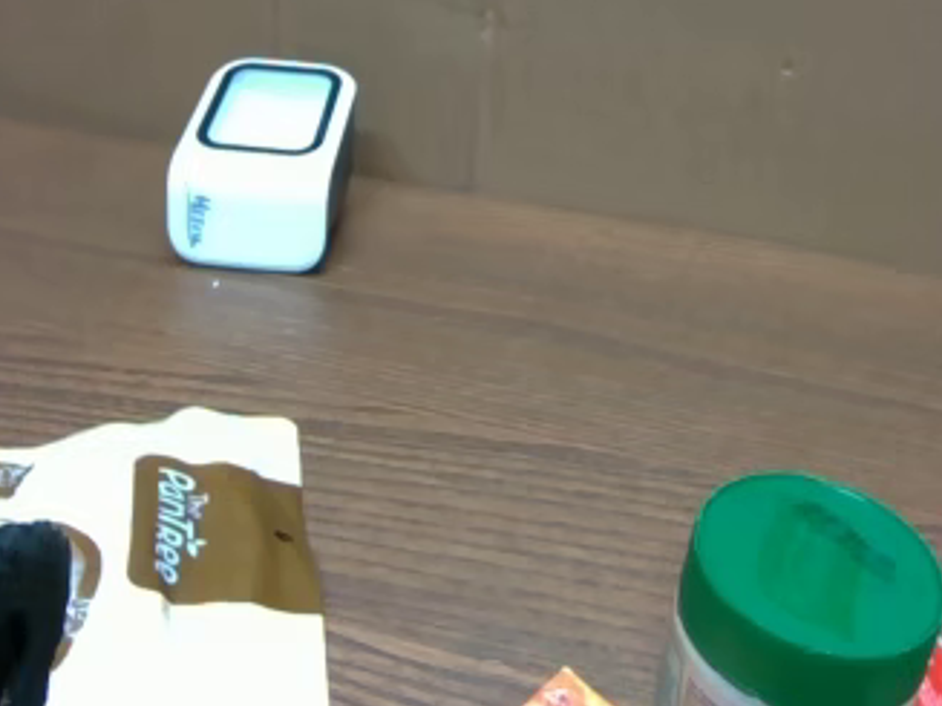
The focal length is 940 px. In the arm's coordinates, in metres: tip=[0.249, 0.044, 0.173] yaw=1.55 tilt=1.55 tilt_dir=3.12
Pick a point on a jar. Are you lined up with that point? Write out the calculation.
Jar: pixel (810, 600)
Going straight down, the gripper lands: below the picture
Offset right in the picture ≈ 0.083 m
Offset up in the picture ≈ 0.103 m
Picture right, in the arm's axes = (cos(yaw), sin(yaw)) = (cos(1.55), sin(1.55)) = (0.021, 1.000)
Picture up, in the arm's axes = (-sin(yaw), cos(yaw)) = (-1.000, 0.021)
Move = offset right × picture right + offset up × picture up = 0.083 × (0.021, 1.000) + 0.103 × (-1.000, 0.021) = (-0.101, 0.085) m
Goal = tip + move = (0.249, 0.044) + (-0.101, 0.085) = (0.148, 0.129) m
Length of the move = √((-0.101)² + 0.085²) = 0.132 m
Lined up (within 0.02 m)? 0.132 ≥ 0.02, so no
